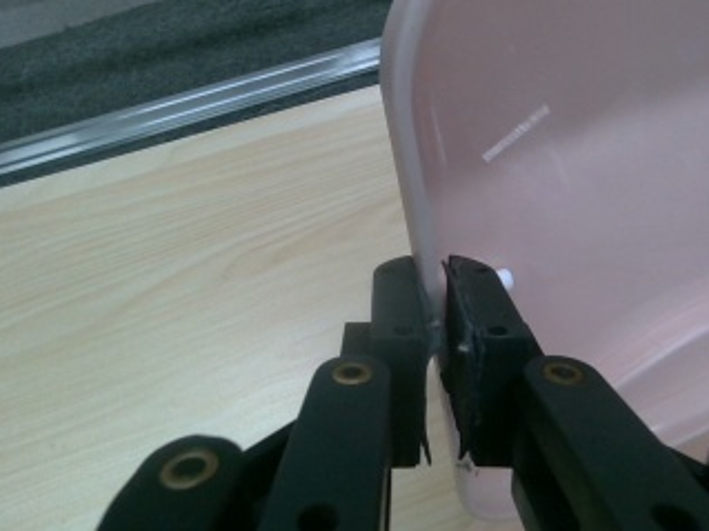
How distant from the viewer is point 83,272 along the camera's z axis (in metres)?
0.32

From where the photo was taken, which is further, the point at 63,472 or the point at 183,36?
the point at 183,36

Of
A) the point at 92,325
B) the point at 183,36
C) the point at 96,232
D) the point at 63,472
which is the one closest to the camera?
the point at 63,472

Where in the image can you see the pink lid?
(625,201)

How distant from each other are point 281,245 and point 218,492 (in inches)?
10.63

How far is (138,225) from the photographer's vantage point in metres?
0.33

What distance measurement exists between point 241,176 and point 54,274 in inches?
5.22

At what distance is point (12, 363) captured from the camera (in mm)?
298

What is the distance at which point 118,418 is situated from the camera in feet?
0.93

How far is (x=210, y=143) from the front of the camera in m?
0.35

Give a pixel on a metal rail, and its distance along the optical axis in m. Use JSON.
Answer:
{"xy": [170, 109], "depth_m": 1.129}

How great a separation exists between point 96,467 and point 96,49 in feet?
3.97

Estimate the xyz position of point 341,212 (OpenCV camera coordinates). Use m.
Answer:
(-0.008, -0.036, 0.328)

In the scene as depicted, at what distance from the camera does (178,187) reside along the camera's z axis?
1.108ft

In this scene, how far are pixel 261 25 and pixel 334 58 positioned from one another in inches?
8.25

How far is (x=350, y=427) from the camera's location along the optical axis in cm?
6.1

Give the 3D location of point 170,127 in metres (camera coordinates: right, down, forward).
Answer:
(-0.413, -0.311, 1.112)

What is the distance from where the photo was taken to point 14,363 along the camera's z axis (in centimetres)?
29.7

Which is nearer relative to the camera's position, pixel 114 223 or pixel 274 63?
pixel 114 223
